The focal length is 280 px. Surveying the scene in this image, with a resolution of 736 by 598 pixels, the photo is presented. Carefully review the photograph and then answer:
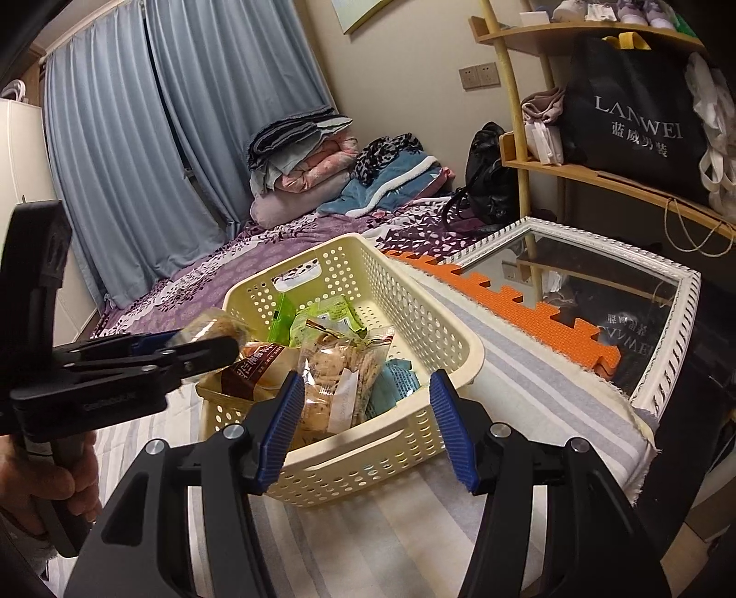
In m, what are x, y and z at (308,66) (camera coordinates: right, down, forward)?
(-0.368, -1.492, 1.287)

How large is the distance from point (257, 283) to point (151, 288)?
1.470 metres

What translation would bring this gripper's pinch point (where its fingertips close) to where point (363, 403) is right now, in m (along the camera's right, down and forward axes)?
(-0.004, 0.034, 0.063)

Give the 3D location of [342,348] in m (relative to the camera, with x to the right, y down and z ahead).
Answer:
(-0.020, 0.036, 0.223)

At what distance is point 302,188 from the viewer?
4.268ft

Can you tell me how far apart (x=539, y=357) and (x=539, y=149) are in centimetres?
47.6

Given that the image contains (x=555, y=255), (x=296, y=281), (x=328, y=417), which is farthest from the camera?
(x=555, y=255)

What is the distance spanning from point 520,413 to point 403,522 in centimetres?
13.3

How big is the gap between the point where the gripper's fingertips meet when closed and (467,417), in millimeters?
55

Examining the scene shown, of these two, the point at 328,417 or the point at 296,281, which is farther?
the point at 296,281

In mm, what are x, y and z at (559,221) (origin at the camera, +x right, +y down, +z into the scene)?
(611, -262, 724)

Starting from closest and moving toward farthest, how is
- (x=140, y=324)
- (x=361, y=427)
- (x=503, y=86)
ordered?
(x=361, y=427), (x=503, y=86), (x=140, y=324)

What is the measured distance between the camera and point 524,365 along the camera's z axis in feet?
0.803

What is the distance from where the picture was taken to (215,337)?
0.152 metres

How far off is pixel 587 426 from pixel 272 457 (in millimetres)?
237

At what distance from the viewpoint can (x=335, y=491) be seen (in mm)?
182

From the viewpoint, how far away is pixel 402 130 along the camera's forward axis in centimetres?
121.5

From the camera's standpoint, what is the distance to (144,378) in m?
0.087

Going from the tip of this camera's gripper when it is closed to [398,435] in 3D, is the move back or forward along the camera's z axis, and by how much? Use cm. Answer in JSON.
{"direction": "forward", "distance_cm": 3.3}

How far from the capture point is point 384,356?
0.229 meters

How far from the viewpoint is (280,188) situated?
1.261 meters

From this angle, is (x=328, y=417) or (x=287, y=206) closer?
(x=328, y=417)

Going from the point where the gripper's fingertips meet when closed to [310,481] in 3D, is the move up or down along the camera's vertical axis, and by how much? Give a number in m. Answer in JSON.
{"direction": "down", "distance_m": 0.086}

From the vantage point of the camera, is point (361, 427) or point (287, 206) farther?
point (287, 206)

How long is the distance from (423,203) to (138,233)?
1.534 metres

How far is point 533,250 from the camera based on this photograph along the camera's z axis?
0.440m

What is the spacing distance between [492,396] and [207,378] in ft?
0.786
